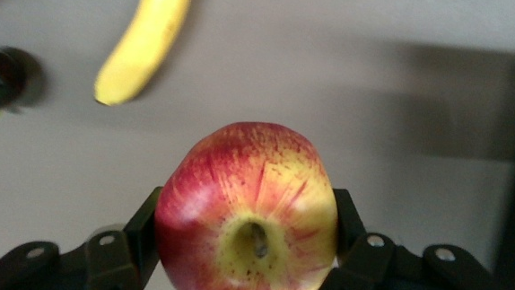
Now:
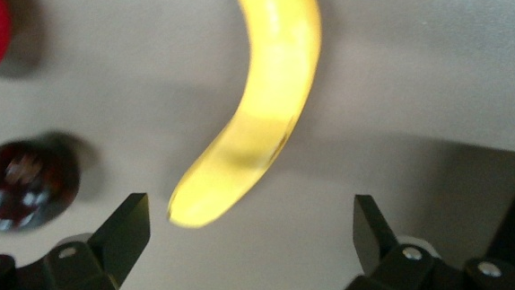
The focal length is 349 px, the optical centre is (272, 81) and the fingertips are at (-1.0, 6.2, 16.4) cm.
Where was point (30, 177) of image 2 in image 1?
out of view
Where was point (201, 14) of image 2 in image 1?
out of view
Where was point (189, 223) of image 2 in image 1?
[109, 100]
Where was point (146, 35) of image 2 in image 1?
out of view
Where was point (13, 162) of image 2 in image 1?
out of view
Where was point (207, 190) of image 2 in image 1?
[120, 72]
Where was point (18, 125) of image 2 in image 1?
out of view
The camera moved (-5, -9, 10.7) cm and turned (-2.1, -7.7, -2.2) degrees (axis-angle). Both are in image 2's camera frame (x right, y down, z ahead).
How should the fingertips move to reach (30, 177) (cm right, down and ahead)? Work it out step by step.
In image 1: out of view, so can't triangulate
Depth ≈ 21.1 cm
Right of the camera ≈ -14.8 cm
Down from the camera ≈ 5.8 cm
Offset = (right, down, depth) - fingertips = (-14.8, 5.8, 21.1) - (-1.0, 6.2, 16.4) = (-13.8, -0.4, 4.7) cm
Between the fingers? no
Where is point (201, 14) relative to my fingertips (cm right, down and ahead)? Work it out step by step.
In image 1: out of view, so can't triangulate
Depth ≈ 21.5 cm
Right of the camera = (x - centre x) * depth / focal length = (201 - 272) * 21.5 / 349 = -4.4 cm
Down from the camera = (y - centre y) * depth / focal length = (14 - 81) * 21.5 / 349 = -4.1 cm
Offset = (right, down, depth) - fingertips = (-4.4, -4.1, 21.5) - (-1.0, 6.2, 16.4) = (-3.4, -10.3, 5.1) cm
Between the fingers? no
